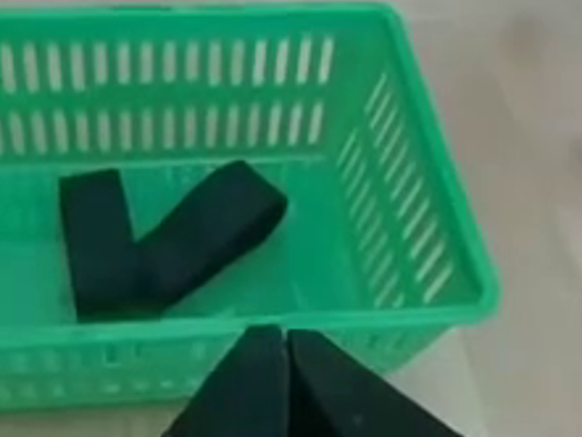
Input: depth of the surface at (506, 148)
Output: ~31 centimeters
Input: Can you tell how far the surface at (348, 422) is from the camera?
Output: ~8 centimeters
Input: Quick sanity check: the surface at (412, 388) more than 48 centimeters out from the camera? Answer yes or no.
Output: no
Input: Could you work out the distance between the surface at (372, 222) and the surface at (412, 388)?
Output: ~5 centimeters
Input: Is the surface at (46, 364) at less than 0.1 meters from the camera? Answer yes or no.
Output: no
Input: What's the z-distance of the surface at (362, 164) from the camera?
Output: ~26 centimeters
